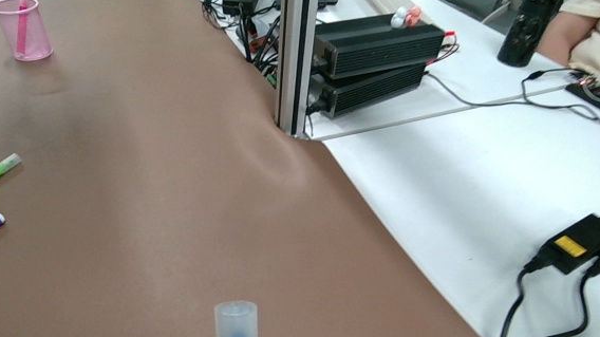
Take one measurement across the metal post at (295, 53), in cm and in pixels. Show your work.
Real span ≈ 4.8 cm
Endpoints: (279, 53), (312, 55)
Apparent span = √((312 − 279)² + (55 − 53)²) = 33 px
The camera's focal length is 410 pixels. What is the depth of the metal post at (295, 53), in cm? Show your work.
Distance from the camera = focal length × real span ÷ apparent span = 410 × 4.8 ÷ 33 = 59.6 cm
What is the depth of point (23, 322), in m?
0.45
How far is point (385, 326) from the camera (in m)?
0.46
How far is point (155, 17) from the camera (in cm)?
104.7
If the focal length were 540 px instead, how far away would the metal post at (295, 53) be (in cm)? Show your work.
Distance from the camera = focal length × real span ÷ apparent span = 540 × 4.8 ÷ 33 = 78.5 cm
